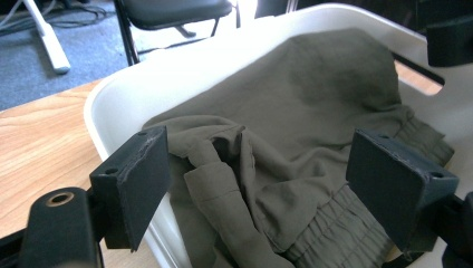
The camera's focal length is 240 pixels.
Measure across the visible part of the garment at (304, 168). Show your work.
Real size ≈ 22.8 cm
Endpoints: (184, 239), (409, 108)
Size in pixels = √((409 − 184)² + (239 − 108)²) = 260 px
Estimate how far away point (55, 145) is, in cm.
23.2
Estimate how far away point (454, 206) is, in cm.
6.7
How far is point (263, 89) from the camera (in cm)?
23.6
